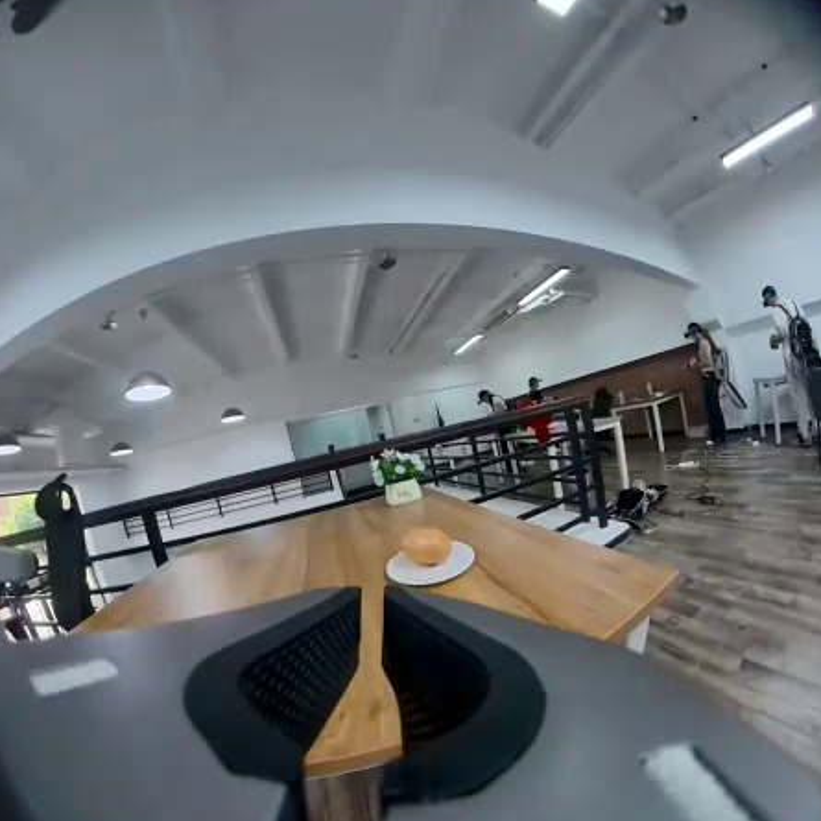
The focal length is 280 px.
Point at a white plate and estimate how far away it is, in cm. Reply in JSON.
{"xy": [403, 572], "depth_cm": 43.9}
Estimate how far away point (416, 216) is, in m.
1.278
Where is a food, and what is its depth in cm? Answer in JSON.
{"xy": [425, 545], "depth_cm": 43.8}
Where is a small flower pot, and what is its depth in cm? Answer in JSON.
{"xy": [399, 493], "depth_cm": 92.3}
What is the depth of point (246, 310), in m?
4.118
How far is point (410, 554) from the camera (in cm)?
45.3
